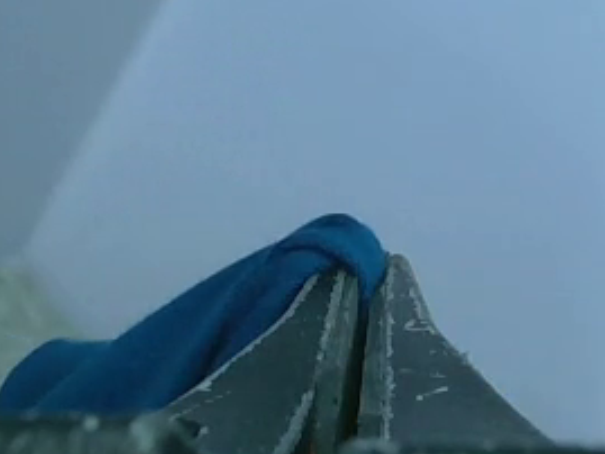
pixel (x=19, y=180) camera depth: 953 millimeters
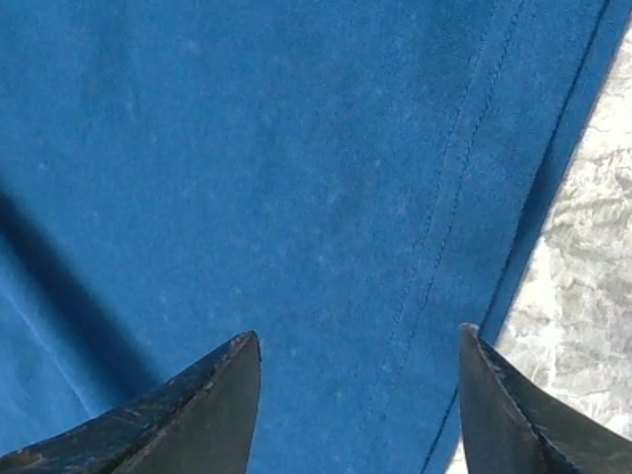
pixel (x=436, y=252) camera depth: 186 millimeters
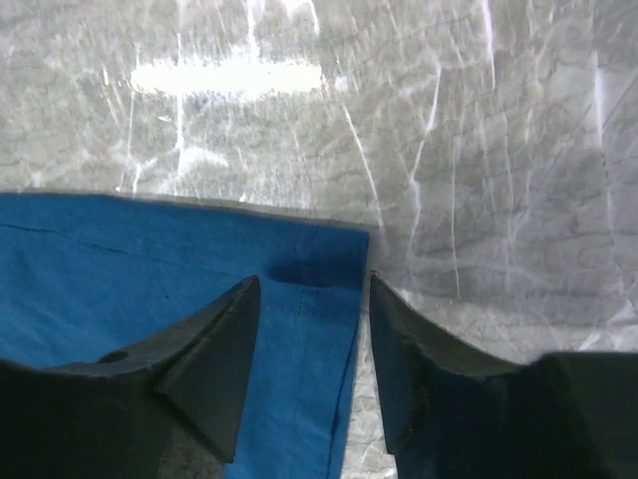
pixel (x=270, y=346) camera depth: 185 millimeters
